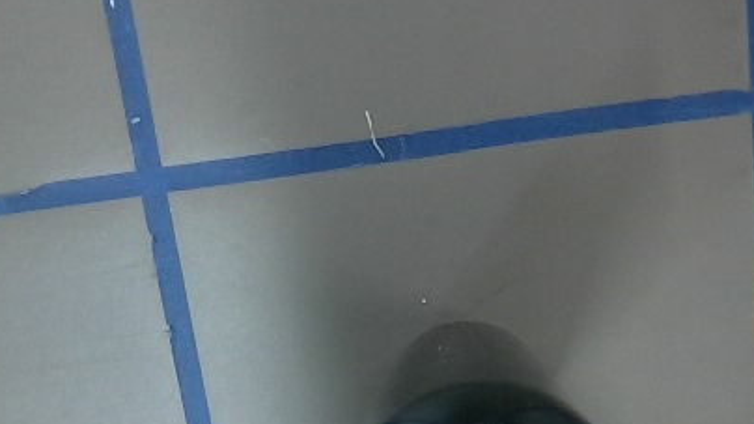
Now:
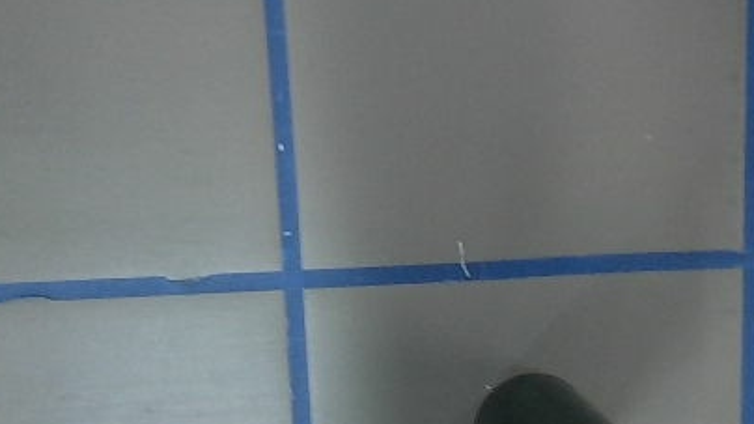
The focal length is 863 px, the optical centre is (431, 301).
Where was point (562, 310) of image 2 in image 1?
[513, 191]
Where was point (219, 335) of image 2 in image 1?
[64, 262]
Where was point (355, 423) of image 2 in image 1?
[257, 361]
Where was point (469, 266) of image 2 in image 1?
[383, 142]
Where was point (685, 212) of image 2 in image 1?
[668, 42]
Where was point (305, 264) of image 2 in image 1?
[164, 159]
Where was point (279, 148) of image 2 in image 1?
[109, 5]
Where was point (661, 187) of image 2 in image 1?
[633, 11]
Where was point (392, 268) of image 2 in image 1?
[281, 153]
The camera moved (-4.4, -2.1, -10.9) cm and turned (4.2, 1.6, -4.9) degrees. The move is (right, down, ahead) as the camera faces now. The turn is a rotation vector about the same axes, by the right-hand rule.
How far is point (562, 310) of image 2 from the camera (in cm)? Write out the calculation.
Same point in image 1: (513, 191)
Lens distortion: small
Without the rotation = (513, 191) rotated by (-4.2, -1.6, 4.9) degrees = (495, 261)
Shift in x = 495 − 562 = -67 px
Pixels from centre = 495 − 431 = 64 px
Depth = (focal length × move right − pixels from centre × move ahead) ÷ shift = (863 × (-4.4) − 64 × (-10.9)) ÷ (-67) = (-3797.2 − (-697.6)) ÷ (-67) = -3099.6 ÷ (-67) = 46.3 cm
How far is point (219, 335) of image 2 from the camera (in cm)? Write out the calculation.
Same point in image 1: (64, 262)
Lens distortion: small
Without the rotation = (64, 262) rotated by (-4.2, -1.6, 4.9) degrees = (38, 293)
Shift in x = 38 − 219 = -181 px
Pixels from centre = 38 − 431 = -393 px
Depth = (focal length × move right − pixels from centre × move ahead) ÷ shift = (863 × (-4.4) − (-393) × (-10.9)) ÷ (-181) = (-3797.2 − 4283.7) ÷ (-181) = -8080.9 ÷ (-181) = 44.6 cm
